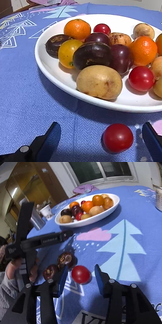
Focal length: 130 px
**Question:** Tell me which of the spot at [114, 38] and the spot at [92, 144] is more distant from the lens.
**Answer:** The spot at [114, 38].

**Question:** How much larger is the depth of the spot at [53, 40] than that of the spot at [143, 73]? A rough figure will do.
**Answer:** Around 2 inches.

**Question:** How do the spot at [79, 28] and the spot at [46, 67] compare, which is closer to the camera?
**Answer:** The spot at [46, 67].

**Question:** distance from the table at [1, 120] to the spot at [46, 67]? A rough figure will do.
**Answer:** Around 3 inches.

**Question:** Determine the distance from the spot at [79, 28] to the spot at [114, 38]. A rough figure will do.
**Answer:** Around 2 inches.

